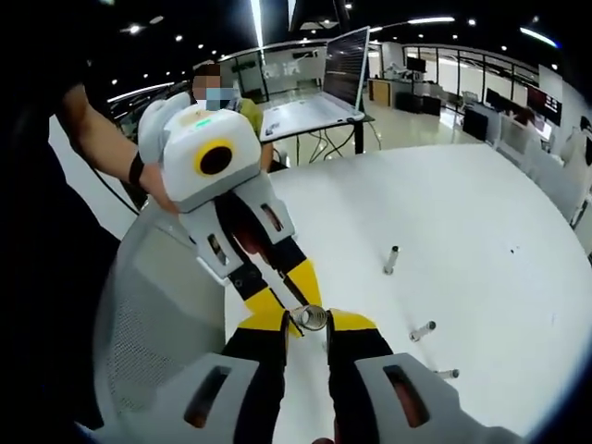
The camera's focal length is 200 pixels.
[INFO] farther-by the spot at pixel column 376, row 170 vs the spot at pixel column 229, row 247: 37 centimeters
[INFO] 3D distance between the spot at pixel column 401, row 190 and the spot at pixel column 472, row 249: 22 centimeters
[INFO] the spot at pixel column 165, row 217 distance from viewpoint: 29 centimeters
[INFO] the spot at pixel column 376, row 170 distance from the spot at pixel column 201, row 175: 50 centimeters
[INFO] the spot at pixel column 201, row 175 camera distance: 9 centimeters
